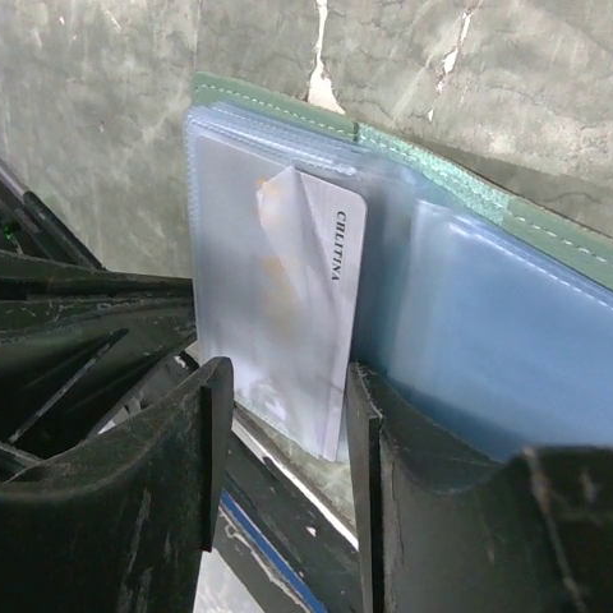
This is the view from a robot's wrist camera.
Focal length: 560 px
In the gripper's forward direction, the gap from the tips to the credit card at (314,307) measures 0.7 centimetres.
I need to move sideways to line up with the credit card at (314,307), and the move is 0.7 centimetres right.
